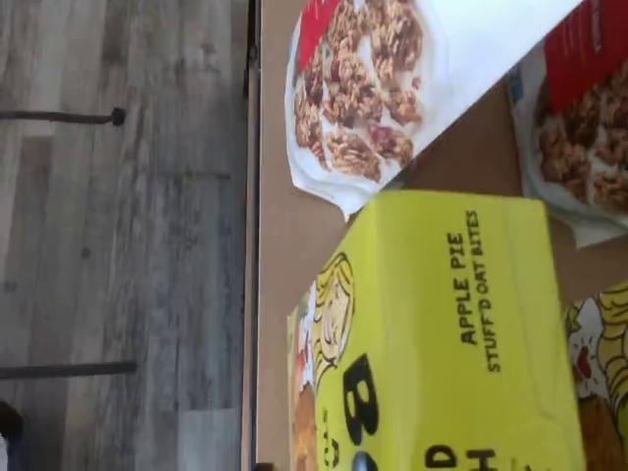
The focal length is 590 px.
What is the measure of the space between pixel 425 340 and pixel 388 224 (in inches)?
1.19

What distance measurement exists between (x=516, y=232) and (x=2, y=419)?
831 millimetres

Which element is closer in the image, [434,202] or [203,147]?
[434,202]

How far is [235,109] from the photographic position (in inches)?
45.35

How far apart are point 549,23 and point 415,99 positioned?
0.065 meters

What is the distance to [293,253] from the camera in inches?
12.00

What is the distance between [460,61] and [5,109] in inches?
43.78

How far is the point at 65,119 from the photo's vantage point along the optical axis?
3.598 ft

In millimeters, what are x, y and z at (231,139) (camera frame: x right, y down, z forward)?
(-174, -203, 1128)

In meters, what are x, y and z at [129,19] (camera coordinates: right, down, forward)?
(-0.386, -0.453, 1.190)

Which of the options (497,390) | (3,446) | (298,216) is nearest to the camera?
(497,390)

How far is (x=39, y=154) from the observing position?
3.497 feet

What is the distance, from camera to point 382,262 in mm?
147

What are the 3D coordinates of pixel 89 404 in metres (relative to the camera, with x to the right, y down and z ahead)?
(-0.365, 0.248, 0.934)

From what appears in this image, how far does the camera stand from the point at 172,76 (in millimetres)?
1158

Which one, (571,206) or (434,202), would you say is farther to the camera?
(571,206)

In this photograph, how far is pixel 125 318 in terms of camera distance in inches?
38.86

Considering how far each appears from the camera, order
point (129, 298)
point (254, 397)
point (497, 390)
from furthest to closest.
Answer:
1. point (129, 298)
2. point (254, 397)
3. point (497, 390)

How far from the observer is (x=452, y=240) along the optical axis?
0.148m

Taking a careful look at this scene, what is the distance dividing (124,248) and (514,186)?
82.8 centimetres

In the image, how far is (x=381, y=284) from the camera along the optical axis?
14.5cm

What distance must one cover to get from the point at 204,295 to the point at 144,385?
172 millimetres

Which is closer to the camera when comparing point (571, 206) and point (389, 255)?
point (389, 255)
